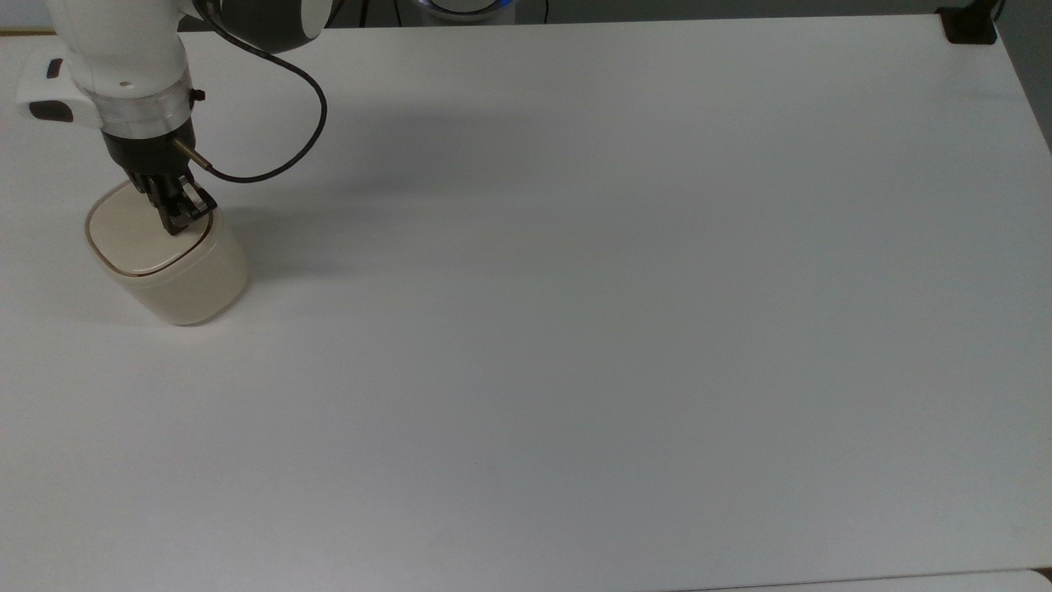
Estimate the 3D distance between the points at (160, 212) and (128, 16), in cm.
28.2
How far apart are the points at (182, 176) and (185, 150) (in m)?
0.03
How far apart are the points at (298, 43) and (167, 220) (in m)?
0.27
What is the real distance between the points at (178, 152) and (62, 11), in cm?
16.3
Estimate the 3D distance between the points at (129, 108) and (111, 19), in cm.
8.6
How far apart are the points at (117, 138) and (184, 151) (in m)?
0.06
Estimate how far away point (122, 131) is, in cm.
60.4
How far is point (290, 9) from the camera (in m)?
0.57
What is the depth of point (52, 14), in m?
0.52
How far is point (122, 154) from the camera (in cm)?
63.8
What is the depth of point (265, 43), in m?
0.59
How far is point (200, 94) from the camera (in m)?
0.63
